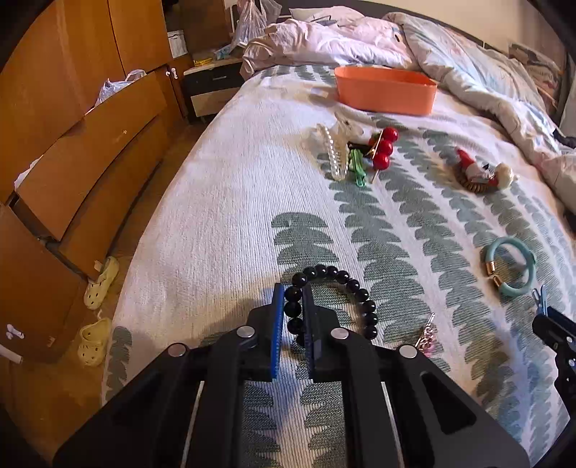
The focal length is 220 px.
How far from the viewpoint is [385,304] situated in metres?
0.143

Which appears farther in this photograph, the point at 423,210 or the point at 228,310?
the point at 423,210

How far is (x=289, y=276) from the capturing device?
0.158 metres

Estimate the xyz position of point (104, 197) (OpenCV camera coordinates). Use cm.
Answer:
(-66.4, -13.2, 59.1)

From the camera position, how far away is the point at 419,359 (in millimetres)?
55

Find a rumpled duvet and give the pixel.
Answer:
(468, 61)

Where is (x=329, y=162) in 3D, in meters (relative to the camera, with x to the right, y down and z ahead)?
(0.046, -0.082, 0.241)

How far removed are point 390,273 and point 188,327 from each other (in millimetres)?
156

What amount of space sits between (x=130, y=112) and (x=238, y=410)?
986 mm

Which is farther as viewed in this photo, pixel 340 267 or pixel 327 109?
pixel 327 109

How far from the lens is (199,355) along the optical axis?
0.065 metres

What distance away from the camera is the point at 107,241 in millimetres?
632

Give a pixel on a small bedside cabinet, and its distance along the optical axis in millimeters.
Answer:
[212,84], 1129 millimeters

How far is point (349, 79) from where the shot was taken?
305 millimetres

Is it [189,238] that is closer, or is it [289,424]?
[289,424]

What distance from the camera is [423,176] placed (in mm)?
226

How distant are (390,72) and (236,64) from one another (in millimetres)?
1079

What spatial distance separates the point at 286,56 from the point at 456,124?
2.141 feet

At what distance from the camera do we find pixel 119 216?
0.697m

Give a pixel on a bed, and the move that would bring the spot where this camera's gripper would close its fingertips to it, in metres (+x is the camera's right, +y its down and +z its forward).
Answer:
(223, 201), offset (-0.064, -0.067, 0.080)
